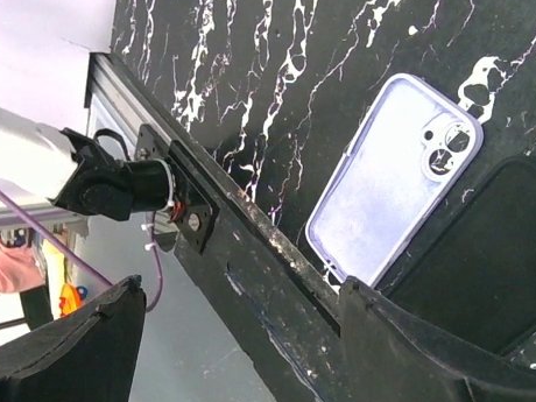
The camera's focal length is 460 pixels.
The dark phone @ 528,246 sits 19 cm from the gripper's fingertips.
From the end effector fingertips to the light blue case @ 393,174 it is 20 cm.
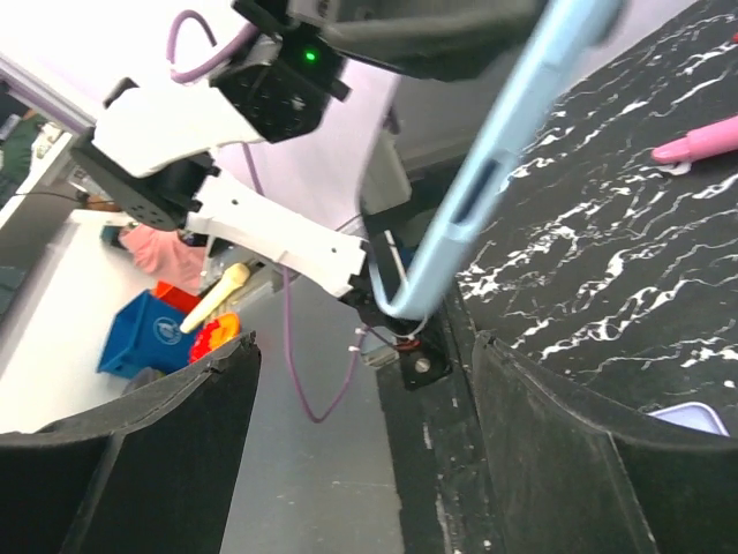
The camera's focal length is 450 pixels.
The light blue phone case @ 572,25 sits 10 cm from the gripper's fingertips.
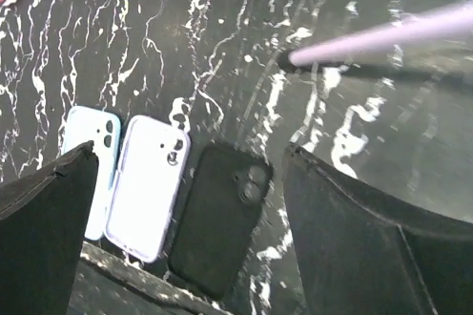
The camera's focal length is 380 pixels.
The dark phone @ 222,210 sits 24 cm from the gripper's fingertips.
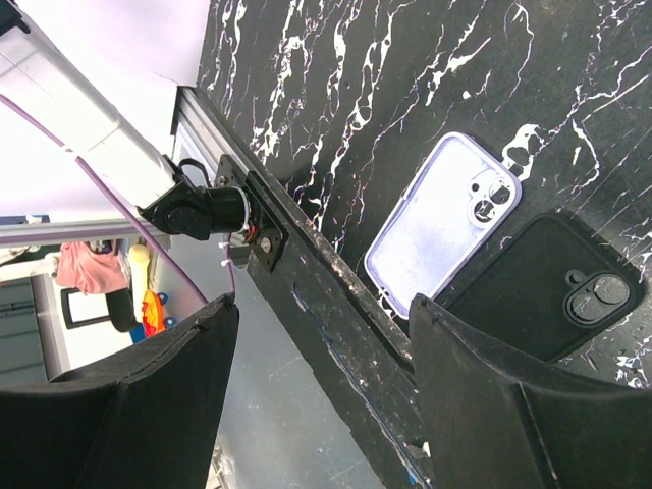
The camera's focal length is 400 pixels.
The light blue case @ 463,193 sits 19 cm from the gripper's fingertips.
